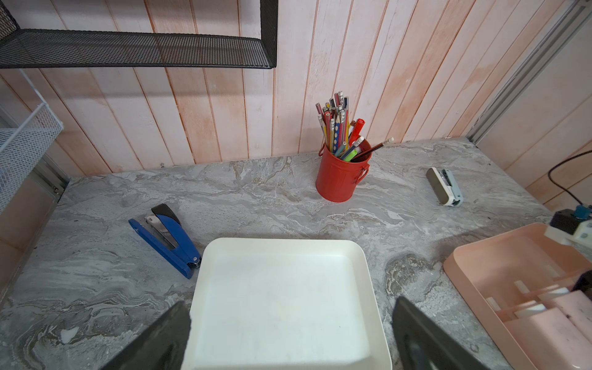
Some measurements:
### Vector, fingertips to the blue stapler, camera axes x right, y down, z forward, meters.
(-0.178, 0.050, 0.243)

